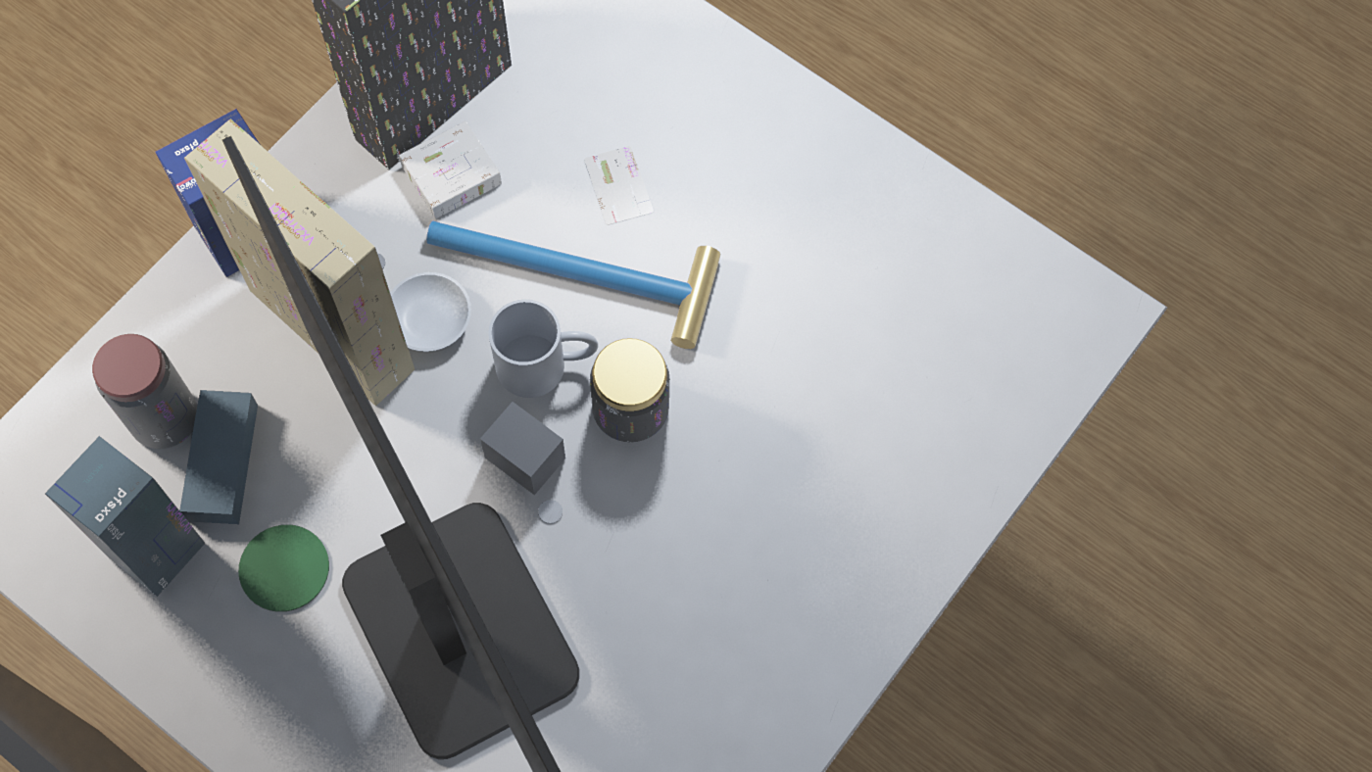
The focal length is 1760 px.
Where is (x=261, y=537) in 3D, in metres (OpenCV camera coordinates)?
(-0.424, 0.151, 1.759)

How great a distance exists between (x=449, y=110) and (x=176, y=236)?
108.0cm

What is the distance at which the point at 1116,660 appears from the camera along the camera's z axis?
2.618 m

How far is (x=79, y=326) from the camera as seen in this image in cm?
278.9

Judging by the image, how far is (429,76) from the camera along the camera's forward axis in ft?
6.065

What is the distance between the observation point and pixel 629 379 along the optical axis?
68.03 inches

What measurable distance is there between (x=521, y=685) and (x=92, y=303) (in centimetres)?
141.8

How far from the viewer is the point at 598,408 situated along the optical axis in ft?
5.759

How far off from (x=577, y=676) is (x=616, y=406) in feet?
0.869

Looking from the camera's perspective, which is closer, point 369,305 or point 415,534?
point 415,534

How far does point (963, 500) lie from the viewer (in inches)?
70.55

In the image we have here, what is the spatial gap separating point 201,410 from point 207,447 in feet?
0.131

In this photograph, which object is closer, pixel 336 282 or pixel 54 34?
pixel 336 282

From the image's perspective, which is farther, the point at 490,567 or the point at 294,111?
the point at 294,111

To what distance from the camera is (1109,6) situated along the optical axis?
10.013 ft

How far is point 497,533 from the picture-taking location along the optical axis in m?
1.759

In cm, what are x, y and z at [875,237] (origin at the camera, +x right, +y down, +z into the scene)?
(20.5, -16.0, 190.2)
